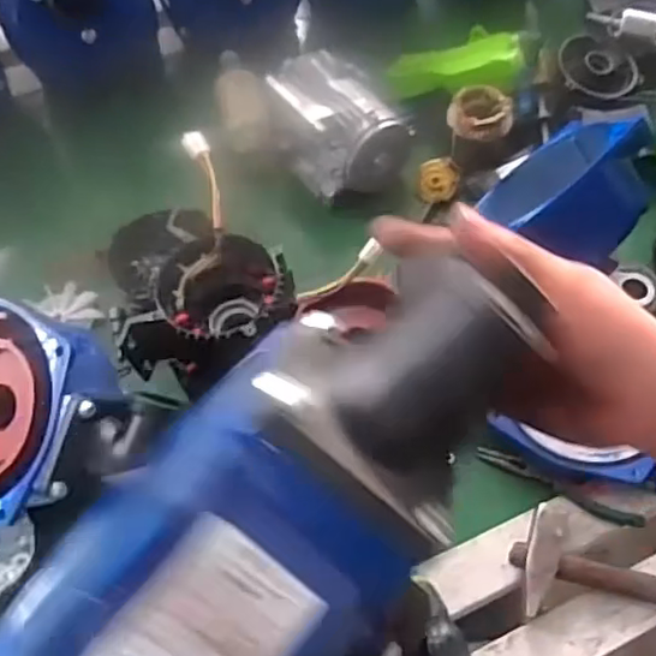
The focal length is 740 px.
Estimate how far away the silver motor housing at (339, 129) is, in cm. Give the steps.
Opposite edges: (318, 50), (368, 200)
Actual size ≈ 21.3 cm
Size in the image = √((368 - 318)² + (200 - 50)²) = 158 px
Depth = focal length × actual size / size in the image = 740 × 21.3 / 158 = 99.8 cm
